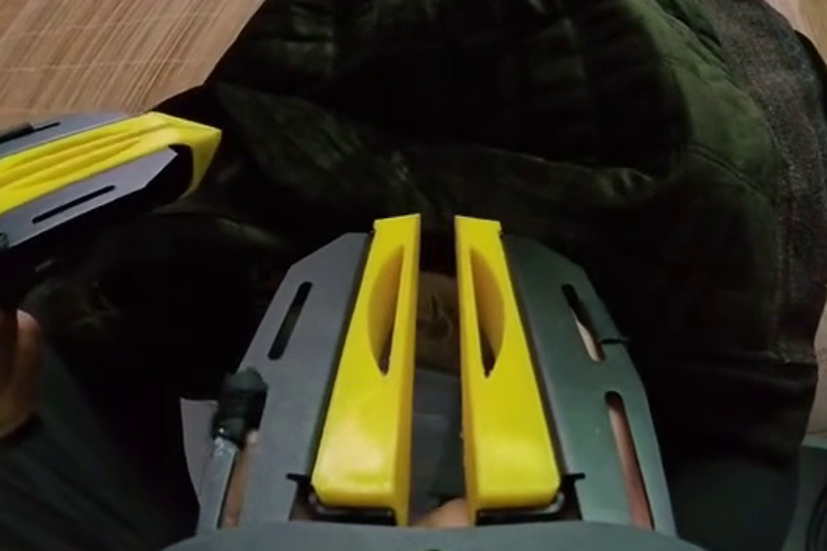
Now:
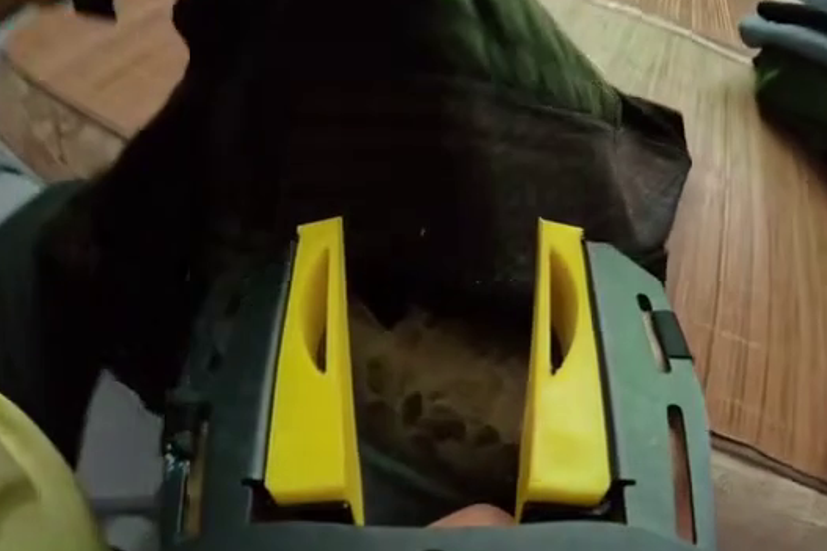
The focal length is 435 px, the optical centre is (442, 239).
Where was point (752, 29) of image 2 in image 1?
out of view
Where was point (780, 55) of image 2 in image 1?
out of view
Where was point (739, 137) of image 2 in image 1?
out of view
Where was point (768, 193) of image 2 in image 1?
[804, 4]
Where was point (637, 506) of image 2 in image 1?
on the gripper
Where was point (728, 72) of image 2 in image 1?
out of view
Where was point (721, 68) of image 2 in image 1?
out of view
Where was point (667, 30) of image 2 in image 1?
out of view
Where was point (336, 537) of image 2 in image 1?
on the gripper
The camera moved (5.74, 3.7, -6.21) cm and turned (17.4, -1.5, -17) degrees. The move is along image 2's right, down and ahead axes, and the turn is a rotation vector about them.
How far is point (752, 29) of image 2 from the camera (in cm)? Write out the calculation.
Match in image 1: out of view, so can't triangulate
Depth ≈ 51.4 cm
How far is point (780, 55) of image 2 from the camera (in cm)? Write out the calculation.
Match in image 1: out of view, so can't triangulate
Depth ≈ 48.3 cm
